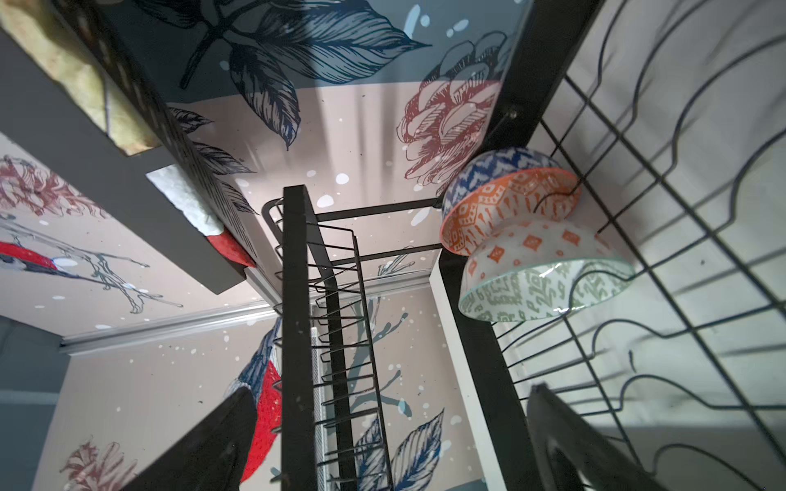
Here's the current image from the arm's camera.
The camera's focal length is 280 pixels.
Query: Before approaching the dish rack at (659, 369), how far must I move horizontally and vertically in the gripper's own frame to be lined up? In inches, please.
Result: 7.4 in to the right, 2.9 in down
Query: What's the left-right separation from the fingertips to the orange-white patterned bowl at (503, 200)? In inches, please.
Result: 3.4 in to the right
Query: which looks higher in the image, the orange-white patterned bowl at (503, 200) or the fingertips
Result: the orange-white patterned bowl at (503, 200)
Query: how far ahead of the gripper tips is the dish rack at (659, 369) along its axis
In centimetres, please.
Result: 7.1 cm
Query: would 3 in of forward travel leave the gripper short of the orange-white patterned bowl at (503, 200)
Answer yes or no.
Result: yes
